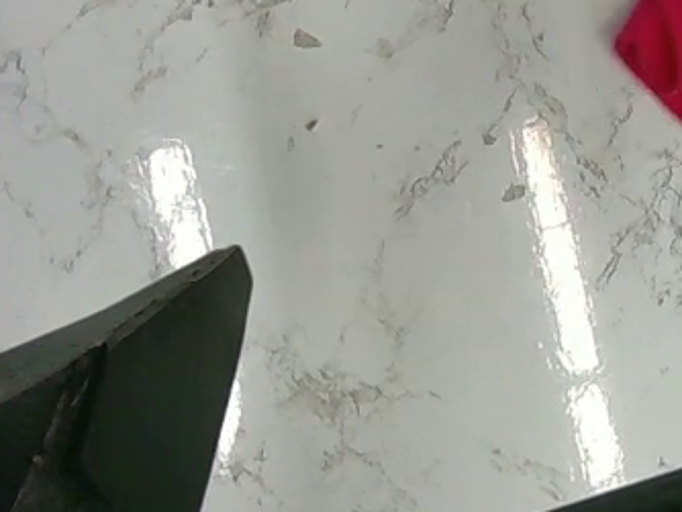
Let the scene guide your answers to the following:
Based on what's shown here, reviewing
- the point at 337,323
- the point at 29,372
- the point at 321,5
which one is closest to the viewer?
the point at 29,372

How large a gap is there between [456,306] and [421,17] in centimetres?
12.0

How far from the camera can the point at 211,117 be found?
0.317m

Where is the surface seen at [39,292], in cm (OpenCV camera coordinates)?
(-11.1, 1.2, 32.5)

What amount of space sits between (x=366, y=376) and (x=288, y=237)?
0.065 metres

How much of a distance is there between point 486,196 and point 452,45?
0.064m

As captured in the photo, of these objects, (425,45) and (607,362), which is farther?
(607,362)

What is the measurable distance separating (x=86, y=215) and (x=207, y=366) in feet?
0.666

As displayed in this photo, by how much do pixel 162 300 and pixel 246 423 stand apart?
0.226 m

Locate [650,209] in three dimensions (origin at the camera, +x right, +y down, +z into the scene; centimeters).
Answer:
(13.3, -2.0, 33.1)

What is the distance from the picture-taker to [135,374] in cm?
10.8

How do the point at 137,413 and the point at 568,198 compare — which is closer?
the point at 137,413

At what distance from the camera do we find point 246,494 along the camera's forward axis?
341 mm

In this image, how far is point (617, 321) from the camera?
0.338 meters

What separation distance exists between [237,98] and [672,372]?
0.719 feet

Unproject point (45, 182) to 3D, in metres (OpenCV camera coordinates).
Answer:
(-0.108, -0.029, 0.318)

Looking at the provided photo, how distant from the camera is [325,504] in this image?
13.53 inches

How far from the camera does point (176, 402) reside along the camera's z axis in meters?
0.122

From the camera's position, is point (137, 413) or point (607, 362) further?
point (607, 362)

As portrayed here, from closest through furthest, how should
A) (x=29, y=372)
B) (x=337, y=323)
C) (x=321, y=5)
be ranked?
1. (x=29, y=372)
2. (x=321, y=5)
3. (x=337, y=323)

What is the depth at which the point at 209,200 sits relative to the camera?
32.2 cm

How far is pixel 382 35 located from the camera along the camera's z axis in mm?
314

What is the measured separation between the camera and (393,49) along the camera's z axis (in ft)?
1.035
